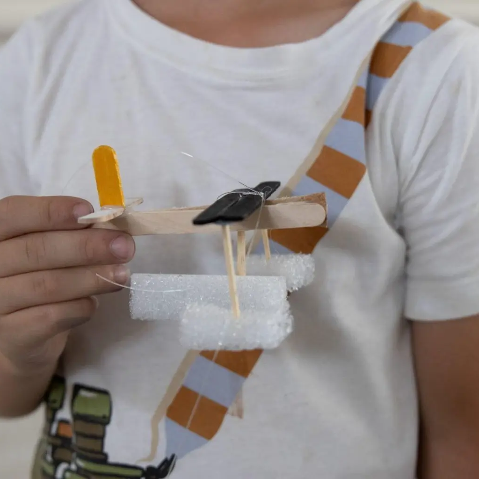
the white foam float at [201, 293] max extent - 7.5 centimetres
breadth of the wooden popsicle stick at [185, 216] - 1.1 centimetres
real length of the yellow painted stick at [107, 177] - 2.8 centimetres
